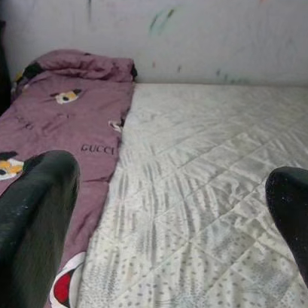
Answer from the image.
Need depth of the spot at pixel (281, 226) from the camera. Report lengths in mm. approximately 95 mm
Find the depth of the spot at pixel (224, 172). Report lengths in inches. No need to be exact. approximately 31 in
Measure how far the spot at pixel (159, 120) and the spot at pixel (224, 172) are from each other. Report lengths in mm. approximately 356 mm
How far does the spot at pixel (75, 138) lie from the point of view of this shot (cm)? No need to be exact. approximately 89 cm
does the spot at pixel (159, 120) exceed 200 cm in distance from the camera no
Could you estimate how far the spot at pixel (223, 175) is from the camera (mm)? approximately 784 mm
